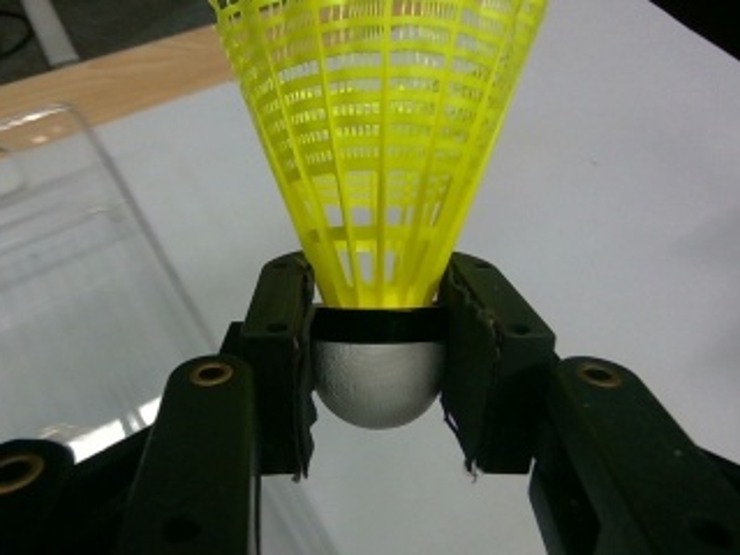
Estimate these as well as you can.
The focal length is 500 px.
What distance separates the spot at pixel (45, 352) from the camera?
24.4 centimetres
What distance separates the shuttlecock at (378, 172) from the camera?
7.6 centimetres
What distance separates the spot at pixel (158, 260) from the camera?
28.1 centimetres
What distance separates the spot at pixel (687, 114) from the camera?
41.7 centimetres
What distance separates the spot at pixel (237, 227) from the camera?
30.0 centimetres
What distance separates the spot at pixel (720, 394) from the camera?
29.3 centimetres
